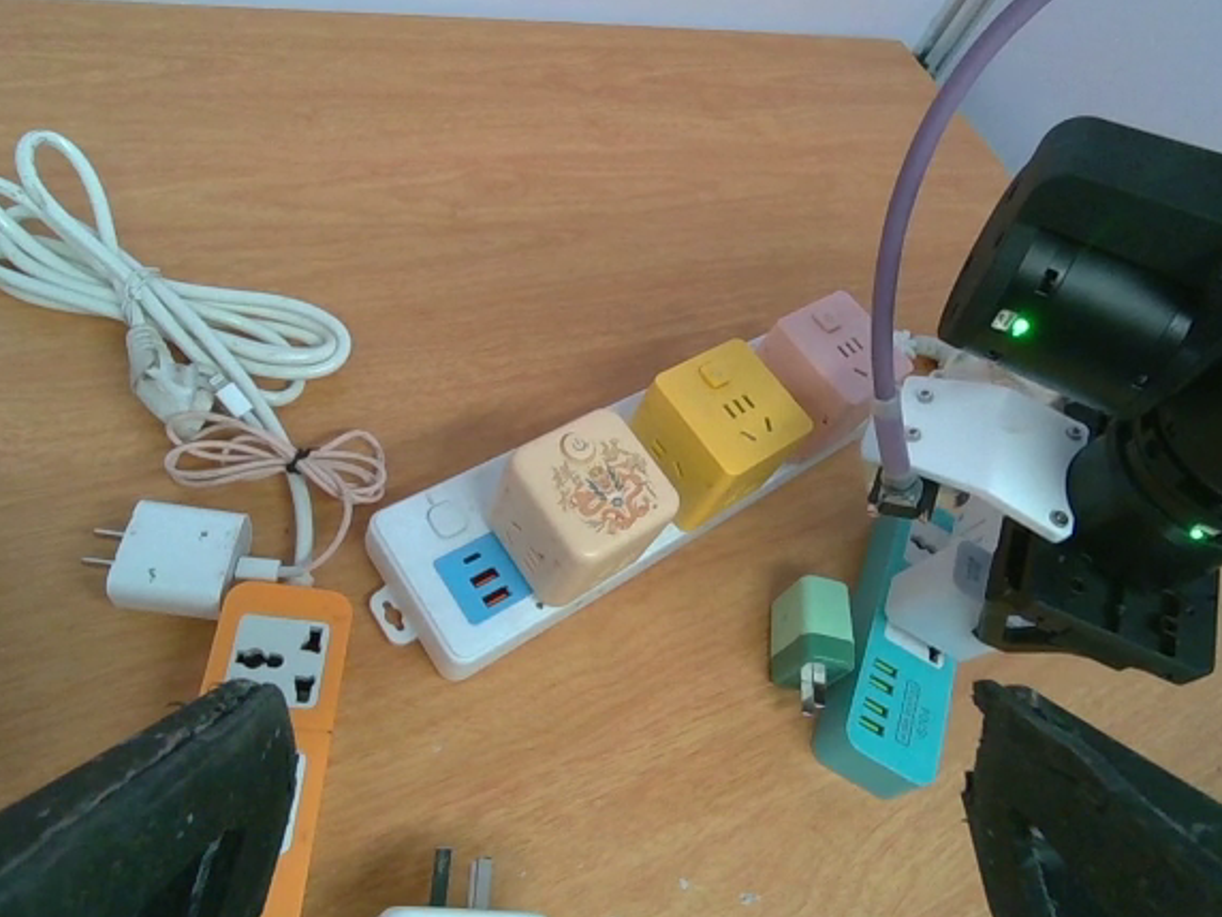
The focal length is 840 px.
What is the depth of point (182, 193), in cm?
45.6
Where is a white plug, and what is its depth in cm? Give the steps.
Pixel: (180, 556)
Endpoints: (174, 613), (190, 507)
Size in pixels = sqrt((190 - 174)**2 + (613 - 507)**2) = 107 px
Real size ~ 4.2 cm
Depth = focal length * real size / size in pixels = 840 * 4.2 / 107 = 33.0 cm
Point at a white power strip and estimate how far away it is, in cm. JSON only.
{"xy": [426, 526], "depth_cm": 36.7}
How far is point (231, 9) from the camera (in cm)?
54.8
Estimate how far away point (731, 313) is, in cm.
54.5
